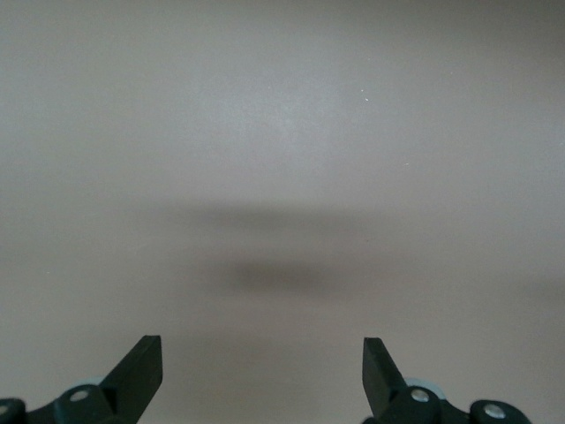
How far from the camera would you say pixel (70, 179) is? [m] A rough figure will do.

About 0.45 m

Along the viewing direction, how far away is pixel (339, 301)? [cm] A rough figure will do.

About 48 cm

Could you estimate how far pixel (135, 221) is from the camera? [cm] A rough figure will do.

About 45 cm

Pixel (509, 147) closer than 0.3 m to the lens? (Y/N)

N

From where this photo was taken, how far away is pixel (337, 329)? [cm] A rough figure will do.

About 48 cm

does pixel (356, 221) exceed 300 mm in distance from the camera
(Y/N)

Y

